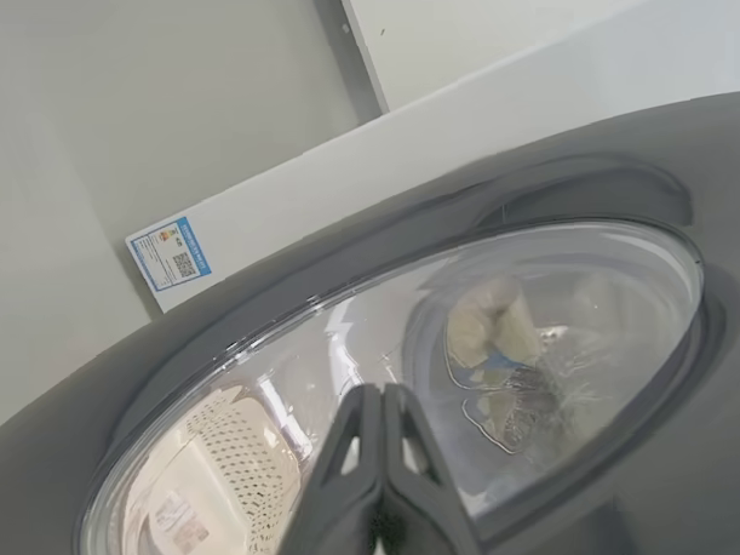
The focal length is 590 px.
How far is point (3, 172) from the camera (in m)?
0.636
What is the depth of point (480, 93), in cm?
44.1
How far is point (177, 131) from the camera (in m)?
0.845
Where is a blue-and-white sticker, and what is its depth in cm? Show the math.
Location: (167, 252)
Opposite edges: (156, 228), (181, 282)
Span in pixels = sqrt((181 - 156)^2 + (282 - 228)^2) = 60 px
Real span: about 6.7 cm
Depth = focal length * real span / span in pixels = 590 * 6.7 / 60 = 65.9 cm
